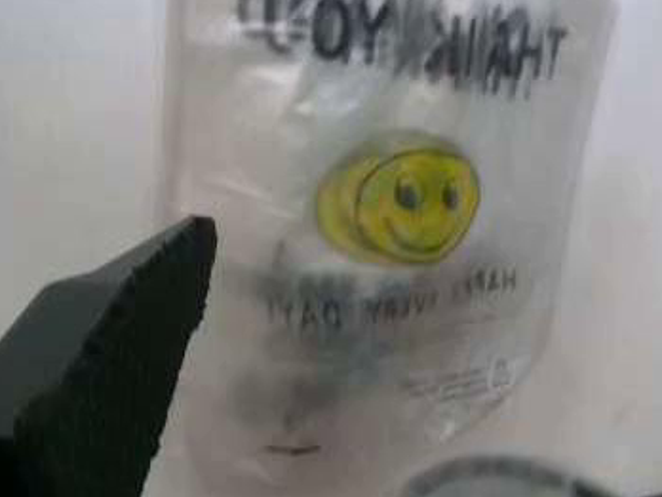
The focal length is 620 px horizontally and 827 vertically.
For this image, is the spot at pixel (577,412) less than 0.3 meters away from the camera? no
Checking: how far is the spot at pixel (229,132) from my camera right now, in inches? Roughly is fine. about 16 inches
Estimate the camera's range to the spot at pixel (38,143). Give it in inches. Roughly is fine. about 15 inches
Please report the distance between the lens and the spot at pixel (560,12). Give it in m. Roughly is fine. about 0.44 meters
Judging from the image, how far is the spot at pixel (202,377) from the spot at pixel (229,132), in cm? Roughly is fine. about 13 centimeters
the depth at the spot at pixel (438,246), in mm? about 442 millimeters
